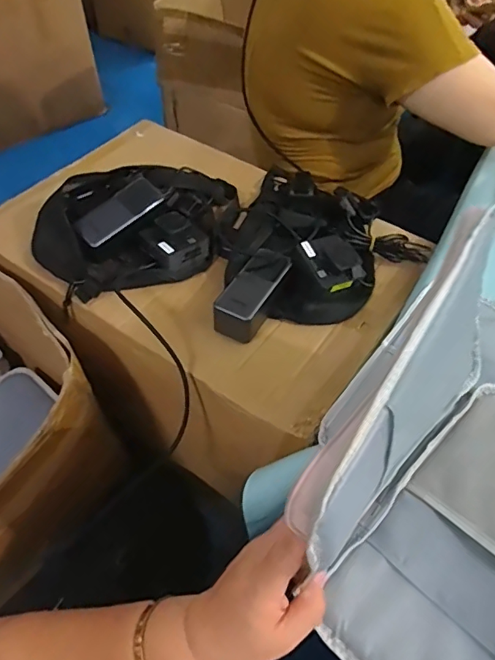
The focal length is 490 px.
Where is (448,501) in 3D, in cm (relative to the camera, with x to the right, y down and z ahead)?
(18.0, 15.4, 43.9)

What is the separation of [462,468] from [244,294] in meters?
0.322

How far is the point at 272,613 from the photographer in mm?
324

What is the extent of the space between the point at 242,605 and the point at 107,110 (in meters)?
2.307

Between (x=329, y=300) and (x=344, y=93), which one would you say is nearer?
(x=329, y=300)

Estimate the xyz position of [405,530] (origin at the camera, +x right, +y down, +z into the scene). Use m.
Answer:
(0.140, 0.177, 0.432)

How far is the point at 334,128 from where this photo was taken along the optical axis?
841 millimetres

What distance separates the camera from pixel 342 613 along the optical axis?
401mm

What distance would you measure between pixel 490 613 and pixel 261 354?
13.70 inches

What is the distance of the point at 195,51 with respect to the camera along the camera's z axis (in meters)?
1.325

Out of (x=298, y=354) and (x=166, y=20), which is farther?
(x=166, y=20)

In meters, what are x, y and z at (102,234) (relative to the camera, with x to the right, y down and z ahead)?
(-0.202, -0.134, 0.683)

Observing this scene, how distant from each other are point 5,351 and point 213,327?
46.7 centimetres

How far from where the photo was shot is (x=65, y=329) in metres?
0.678

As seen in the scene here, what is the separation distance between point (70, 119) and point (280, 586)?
226.5 cm

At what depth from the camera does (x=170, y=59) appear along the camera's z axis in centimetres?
137.8

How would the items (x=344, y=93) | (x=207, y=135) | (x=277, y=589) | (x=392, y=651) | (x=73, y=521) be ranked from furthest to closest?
1. (x=207, y=135)
2. (x=344, y=93)
3. (x=73, y=521)
4. (x=392, y=651)
5. (x=277, y=589)

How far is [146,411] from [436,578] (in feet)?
1.550

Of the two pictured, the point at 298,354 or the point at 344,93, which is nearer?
the point at 298,354

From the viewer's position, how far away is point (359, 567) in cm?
41.9

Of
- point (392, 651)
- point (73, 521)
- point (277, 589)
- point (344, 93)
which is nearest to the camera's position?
point (277, 589)

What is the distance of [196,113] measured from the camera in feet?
4.711

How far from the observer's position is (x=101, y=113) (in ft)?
7.105
